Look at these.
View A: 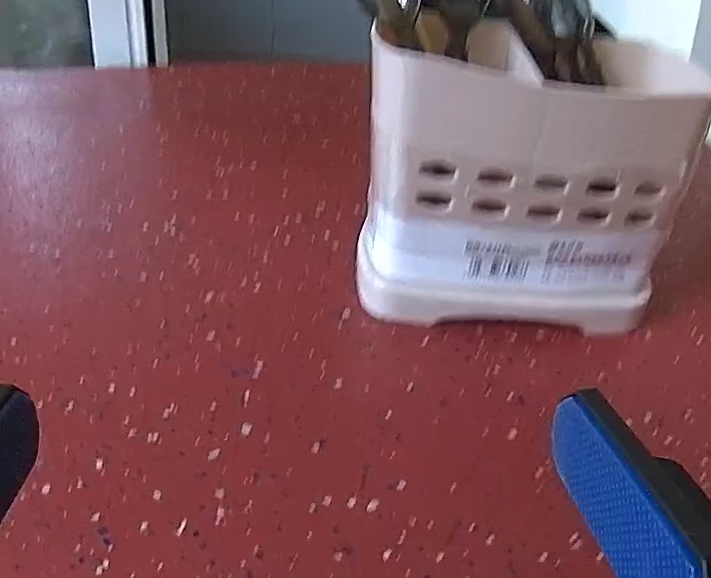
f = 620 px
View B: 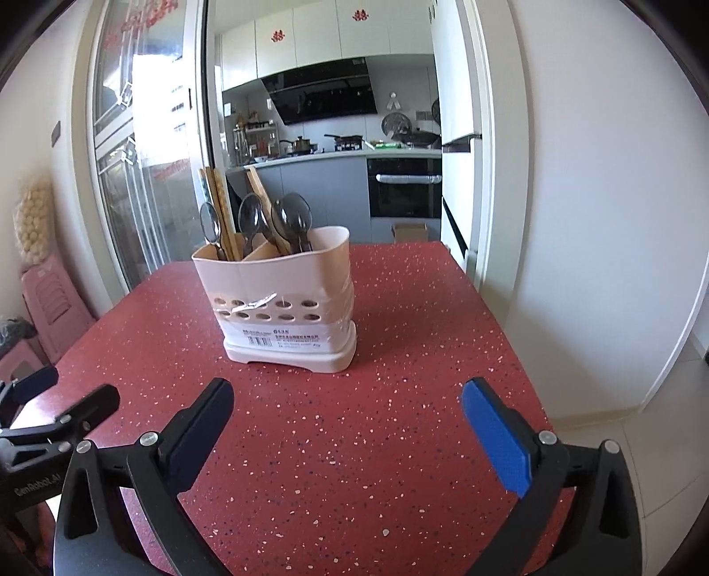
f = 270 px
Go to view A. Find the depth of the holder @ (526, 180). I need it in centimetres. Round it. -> 25
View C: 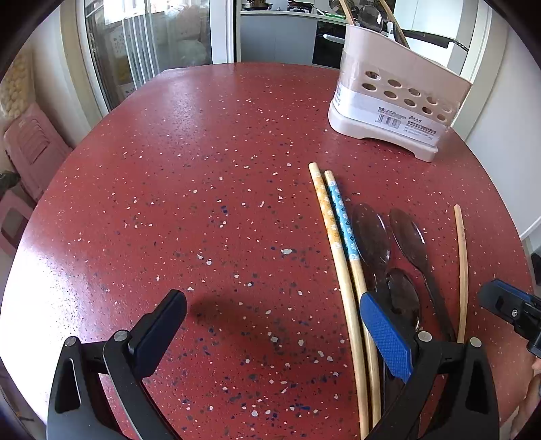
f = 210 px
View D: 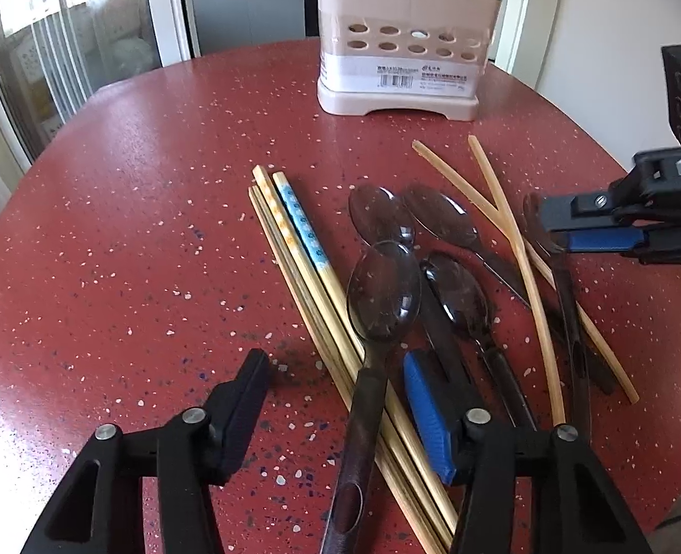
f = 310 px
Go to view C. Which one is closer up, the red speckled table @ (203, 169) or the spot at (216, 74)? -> red speckled table @ (203, 169)
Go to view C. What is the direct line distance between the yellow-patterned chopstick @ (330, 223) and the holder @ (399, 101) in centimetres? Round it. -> 16
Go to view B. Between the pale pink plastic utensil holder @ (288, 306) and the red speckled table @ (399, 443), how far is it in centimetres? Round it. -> 15
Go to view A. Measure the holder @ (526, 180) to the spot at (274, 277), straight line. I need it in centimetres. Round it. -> 14
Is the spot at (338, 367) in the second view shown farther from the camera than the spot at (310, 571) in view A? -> Yes.
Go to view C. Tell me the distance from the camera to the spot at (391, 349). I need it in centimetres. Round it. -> 7
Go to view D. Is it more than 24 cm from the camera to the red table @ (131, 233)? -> No.
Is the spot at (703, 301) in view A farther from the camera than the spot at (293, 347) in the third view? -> Yes.
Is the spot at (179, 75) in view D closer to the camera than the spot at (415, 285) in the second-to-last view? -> No.
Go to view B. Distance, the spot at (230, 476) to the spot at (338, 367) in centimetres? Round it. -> 15
